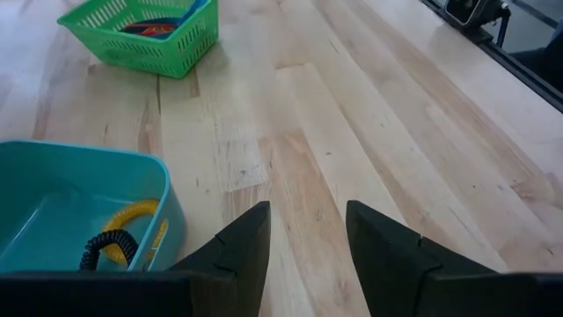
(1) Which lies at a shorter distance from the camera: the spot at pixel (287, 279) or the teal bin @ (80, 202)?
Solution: the spot at pixel (287, 279)
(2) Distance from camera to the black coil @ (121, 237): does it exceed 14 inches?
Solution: no
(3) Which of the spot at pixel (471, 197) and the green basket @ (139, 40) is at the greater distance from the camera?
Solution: the green basket @ (139, 40)
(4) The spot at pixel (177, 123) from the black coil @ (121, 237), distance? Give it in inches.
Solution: 5.1 inches
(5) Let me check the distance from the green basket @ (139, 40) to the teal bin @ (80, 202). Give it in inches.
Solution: 6.5 inches
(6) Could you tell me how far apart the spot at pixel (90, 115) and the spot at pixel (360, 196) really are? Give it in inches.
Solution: 11.2 inches
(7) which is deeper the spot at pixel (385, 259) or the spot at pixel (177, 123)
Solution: the spot at pixel (177, 123)
